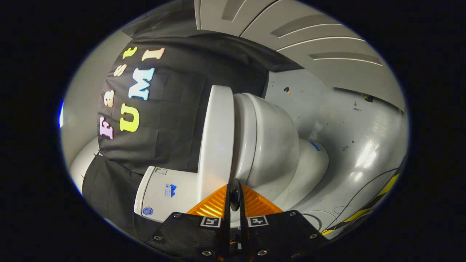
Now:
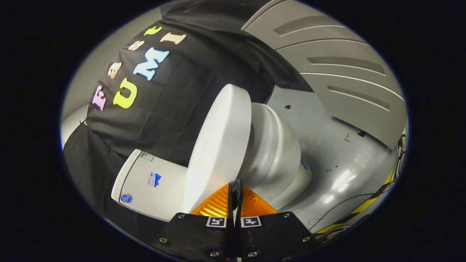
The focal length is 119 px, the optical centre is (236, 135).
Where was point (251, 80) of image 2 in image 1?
[243, 73]
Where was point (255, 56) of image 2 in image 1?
[237, 49]
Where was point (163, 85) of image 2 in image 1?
[161, 101]
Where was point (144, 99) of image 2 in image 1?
[148, 119]
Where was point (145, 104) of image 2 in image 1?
[150, 123]
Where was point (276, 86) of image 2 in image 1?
[270, 72]
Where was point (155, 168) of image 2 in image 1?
[169, 179]
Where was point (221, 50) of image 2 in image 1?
[202, 53]
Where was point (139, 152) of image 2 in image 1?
[152, 168]
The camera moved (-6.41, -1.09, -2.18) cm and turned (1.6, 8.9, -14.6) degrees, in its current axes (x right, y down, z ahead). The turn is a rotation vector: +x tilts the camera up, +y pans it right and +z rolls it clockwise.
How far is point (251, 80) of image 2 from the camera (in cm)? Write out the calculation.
Match in image 1: (243, 73)
Lens distortion: too large to triangulate
Depth by eye ≈ 93.5 cm
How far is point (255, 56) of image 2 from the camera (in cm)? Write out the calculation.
Match in image 1: (237, 49)
Lens distortion: too large to triangulate
Depth by eye ≈ 77.9 cm
